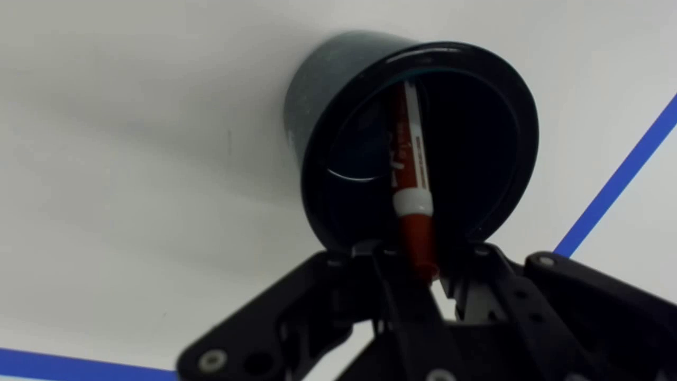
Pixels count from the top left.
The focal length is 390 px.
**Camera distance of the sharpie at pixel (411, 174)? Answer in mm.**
157 mm.

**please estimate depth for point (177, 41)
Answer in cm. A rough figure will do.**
Looks like 19 cm.

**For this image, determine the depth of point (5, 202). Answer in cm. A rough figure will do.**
It's roughly 21 cm from the lens.

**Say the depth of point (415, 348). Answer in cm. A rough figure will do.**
Its depth is about 8 cm.

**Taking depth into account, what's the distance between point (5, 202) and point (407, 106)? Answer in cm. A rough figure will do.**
Roughly 22 cm in a straight line.

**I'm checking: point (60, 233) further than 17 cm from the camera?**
yes

